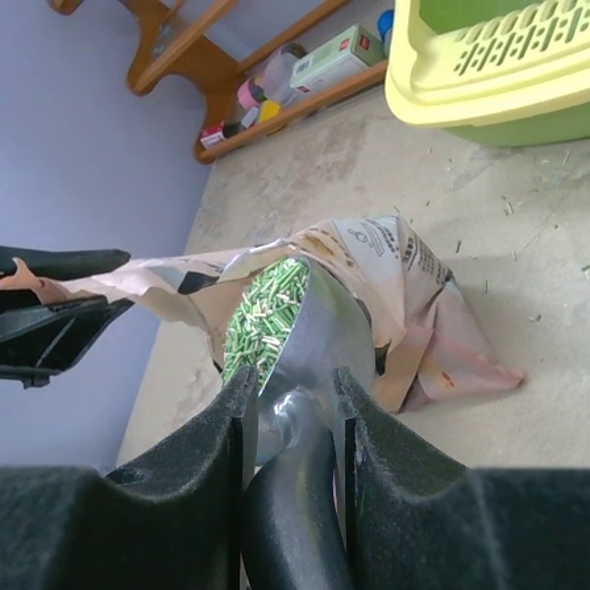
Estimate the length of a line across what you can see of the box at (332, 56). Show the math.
Physical span ≈ 4.5 cm
Edges: (325, 43), (344, 80)
Span in the image = √((344 - 325)² + (80 - 43)²) = 42 px
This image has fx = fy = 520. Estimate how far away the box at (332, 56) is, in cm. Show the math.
Depth = focal length · physical span / span in the image = 520 · 4.5 / 42 = 55.7 cm
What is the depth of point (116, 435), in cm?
82.4
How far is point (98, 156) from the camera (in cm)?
78.6
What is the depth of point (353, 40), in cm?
51.9
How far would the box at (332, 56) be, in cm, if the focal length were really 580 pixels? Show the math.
Depth = focal length · physical span / span in the image = 580 · 4.5 / 42 = 62.1 cm
